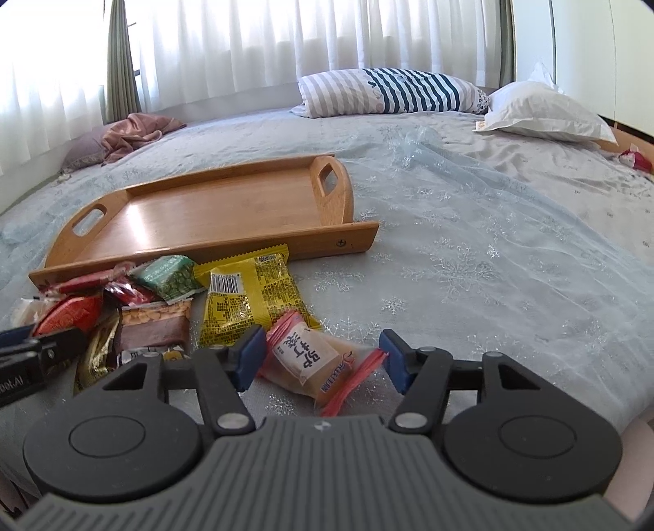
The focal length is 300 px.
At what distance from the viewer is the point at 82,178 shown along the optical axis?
770 mm

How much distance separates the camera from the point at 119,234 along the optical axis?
0.318 m

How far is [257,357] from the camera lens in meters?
0.117

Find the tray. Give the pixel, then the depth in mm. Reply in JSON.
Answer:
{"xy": [204, 249], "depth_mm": 232}

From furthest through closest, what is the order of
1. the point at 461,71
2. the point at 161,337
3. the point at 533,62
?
the point at 461,71
the point at 533,62
the point at 161,337

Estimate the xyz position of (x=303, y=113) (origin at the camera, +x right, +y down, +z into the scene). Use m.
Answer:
(-0.082, -0.605, 1.158)

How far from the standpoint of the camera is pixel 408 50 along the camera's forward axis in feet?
4.508

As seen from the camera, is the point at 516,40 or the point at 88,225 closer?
the point at 88,225

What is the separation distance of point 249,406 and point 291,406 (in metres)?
0.021

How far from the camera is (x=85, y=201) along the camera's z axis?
41.4cm

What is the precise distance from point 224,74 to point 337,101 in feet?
2.676

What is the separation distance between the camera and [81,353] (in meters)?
0.152

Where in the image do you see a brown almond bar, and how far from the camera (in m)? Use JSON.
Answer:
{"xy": [159, 325], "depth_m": 0.168}

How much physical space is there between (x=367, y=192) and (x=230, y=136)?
710 mm

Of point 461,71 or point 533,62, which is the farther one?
point 461,71

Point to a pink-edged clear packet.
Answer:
[310, 355]

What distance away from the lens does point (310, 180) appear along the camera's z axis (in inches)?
15.56

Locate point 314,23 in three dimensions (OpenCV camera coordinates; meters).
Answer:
(-0.046, -1.288, 1.297)

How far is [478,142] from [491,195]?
1.302 feet

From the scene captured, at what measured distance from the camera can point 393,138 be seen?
1.712 ft

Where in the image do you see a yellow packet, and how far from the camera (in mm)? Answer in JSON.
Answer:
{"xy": [249, 297], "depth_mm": 192}
